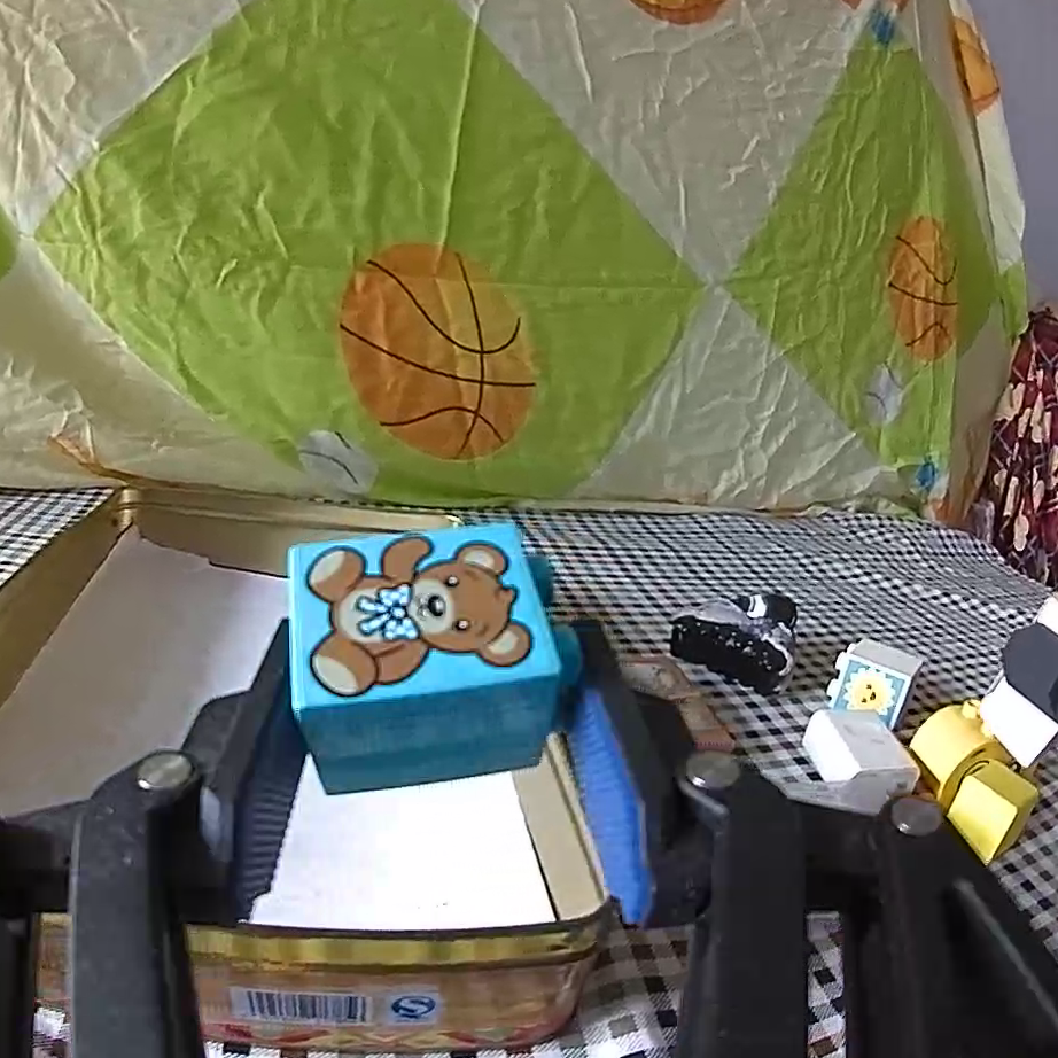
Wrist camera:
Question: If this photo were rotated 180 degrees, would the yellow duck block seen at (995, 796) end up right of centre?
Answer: no

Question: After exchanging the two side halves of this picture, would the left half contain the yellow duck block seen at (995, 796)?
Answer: yes

